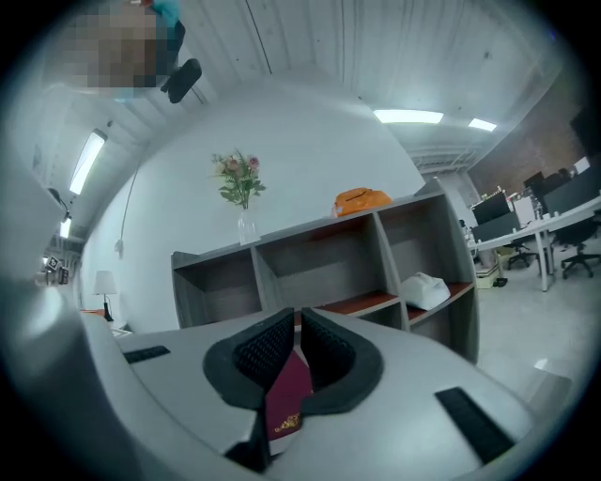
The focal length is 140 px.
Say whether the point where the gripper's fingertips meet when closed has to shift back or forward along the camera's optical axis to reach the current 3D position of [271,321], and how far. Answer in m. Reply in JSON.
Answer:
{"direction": "back", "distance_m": 0.024}

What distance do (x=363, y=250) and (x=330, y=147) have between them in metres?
0.457

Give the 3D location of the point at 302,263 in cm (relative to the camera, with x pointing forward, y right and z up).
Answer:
(44.3, 0.7, -7.9)

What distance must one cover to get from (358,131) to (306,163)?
31.6cm

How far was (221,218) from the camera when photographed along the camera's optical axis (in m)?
0.548

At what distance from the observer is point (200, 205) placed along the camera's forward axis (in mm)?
587

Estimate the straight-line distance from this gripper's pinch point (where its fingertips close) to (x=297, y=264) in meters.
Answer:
0.339

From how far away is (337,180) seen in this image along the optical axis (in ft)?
1.657

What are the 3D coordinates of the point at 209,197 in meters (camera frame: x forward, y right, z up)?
(0.586, -0.425, 0.192)

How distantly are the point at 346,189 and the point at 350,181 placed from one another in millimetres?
38

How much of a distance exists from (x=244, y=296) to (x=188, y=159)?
3.038ft

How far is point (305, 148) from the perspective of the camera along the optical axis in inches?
22.13

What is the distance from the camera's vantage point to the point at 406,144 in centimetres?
209.9

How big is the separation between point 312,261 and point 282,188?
303mm

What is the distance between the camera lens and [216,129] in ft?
2.395

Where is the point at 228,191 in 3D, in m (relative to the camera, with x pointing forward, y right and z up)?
(0.387, -0.215, 0.142)

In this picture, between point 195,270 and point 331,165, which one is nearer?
point 195,270

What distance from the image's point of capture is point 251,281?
18.13 inches

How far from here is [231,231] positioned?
526 mm

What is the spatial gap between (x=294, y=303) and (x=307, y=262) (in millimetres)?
137

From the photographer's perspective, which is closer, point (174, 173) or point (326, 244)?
point (326, 244)

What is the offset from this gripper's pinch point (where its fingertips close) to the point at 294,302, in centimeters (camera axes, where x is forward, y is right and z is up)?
(31.4, -1.2, -14.5)

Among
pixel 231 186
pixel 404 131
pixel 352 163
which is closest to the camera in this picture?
pixel 231 186

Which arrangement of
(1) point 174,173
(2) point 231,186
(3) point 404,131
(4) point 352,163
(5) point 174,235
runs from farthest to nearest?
(3) point 404,131 > (1) point 174,173 > (5) point 174,235 > (4) point 352,163 > (2) point 231,186

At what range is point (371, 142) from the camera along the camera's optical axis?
0.526m

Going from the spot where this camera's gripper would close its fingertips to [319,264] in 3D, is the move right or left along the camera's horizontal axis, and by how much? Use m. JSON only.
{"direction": "right", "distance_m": 0.067}
